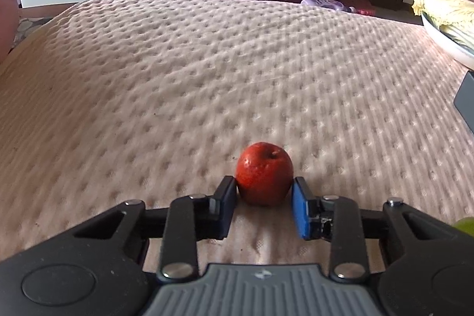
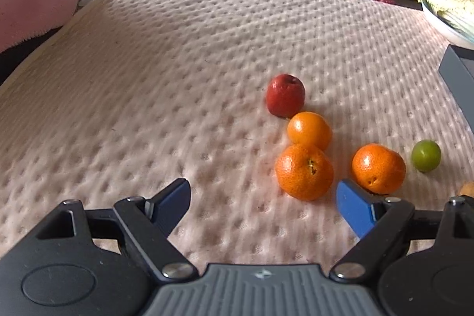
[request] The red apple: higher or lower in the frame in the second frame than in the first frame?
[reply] higher
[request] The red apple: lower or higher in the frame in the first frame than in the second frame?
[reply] lower
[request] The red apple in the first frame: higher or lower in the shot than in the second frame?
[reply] lower
